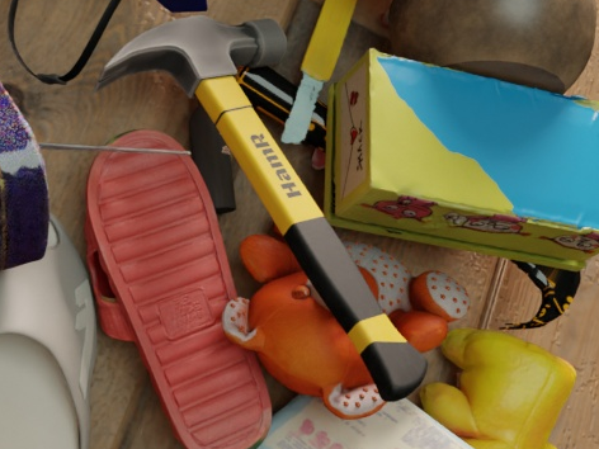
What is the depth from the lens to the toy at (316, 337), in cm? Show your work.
Edge pixels: (239, 250), (448, 330)
Actual size across the line of sight ≈ 16.3 cm
Apparent size = √((448 − 239)² + (330 − 250)²) = 224 px
Focal length ≈ 1160 px
Distance = focal length × actual size / apparent size = 1160 × 16.3 / 224 = 84.4 cm
